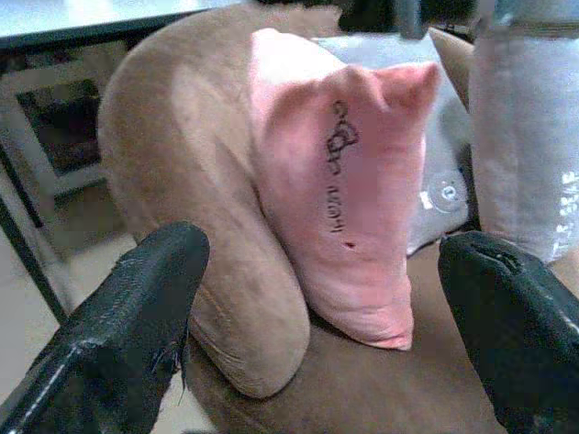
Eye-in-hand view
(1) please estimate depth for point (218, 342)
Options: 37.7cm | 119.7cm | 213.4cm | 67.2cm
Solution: 37.7cm
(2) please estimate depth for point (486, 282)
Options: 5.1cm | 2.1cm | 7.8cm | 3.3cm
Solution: 7.8cm
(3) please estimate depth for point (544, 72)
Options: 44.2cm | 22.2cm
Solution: 44.2cm
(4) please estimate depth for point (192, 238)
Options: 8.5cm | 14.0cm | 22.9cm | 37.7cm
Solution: 8.5cm
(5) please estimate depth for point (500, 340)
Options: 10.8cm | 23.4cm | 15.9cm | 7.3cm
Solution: 7.3cm
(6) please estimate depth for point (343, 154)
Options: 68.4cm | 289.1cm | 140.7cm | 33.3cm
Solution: 33.3cm
